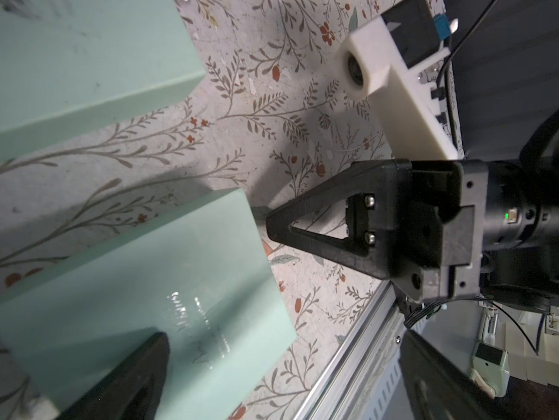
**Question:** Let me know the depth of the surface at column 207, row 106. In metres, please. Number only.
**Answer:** 0.143

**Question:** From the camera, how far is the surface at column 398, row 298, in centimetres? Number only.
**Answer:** 29.9

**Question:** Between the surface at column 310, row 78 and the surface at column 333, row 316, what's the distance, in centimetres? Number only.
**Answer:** 20.1

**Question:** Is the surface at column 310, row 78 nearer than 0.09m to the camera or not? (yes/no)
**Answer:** No.

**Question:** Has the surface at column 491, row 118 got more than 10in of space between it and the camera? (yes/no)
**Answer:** Yes.

